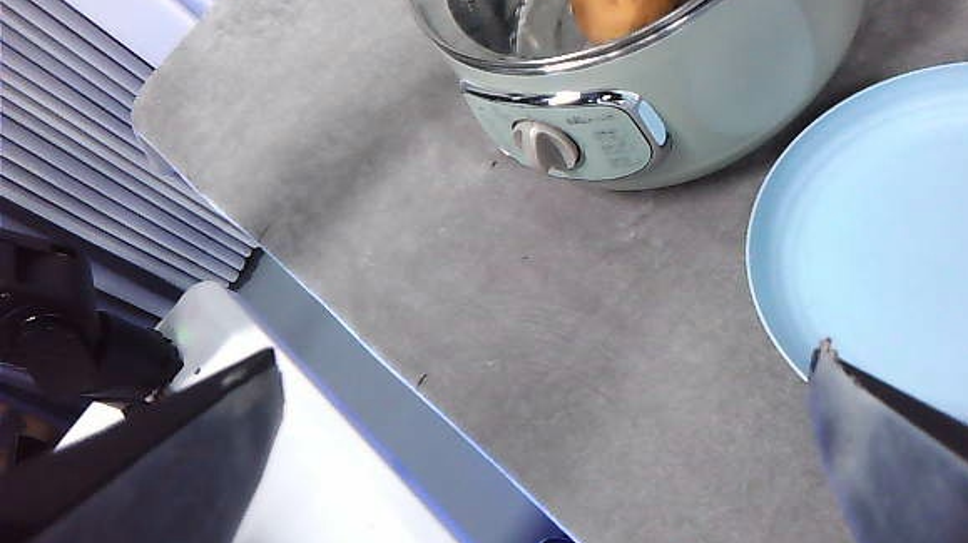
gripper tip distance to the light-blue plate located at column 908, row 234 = 30.8 centimeters
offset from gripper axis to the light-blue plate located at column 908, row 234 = right 18.2 centimeters, down 7.1 centimeters
